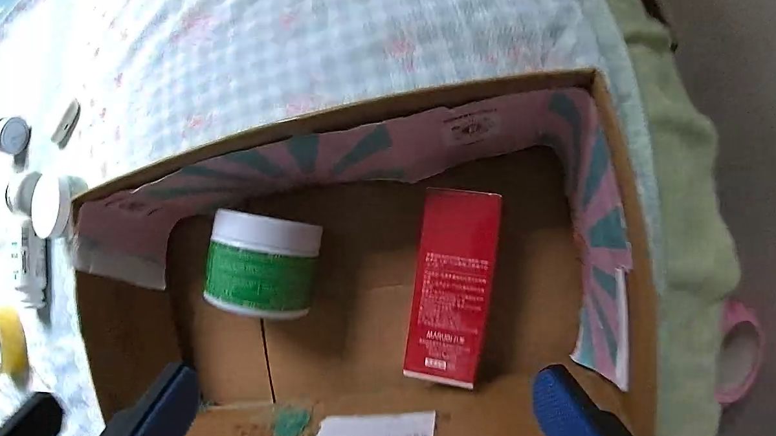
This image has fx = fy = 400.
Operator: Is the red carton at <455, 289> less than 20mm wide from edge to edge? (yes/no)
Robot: No.
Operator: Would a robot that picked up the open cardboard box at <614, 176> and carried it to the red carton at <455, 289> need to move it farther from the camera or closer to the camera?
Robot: farther
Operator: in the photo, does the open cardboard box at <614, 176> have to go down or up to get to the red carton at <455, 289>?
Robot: down
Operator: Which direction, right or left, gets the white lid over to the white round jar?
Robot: left
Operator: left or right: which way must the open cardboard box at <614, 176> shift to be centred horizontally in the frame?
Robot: left
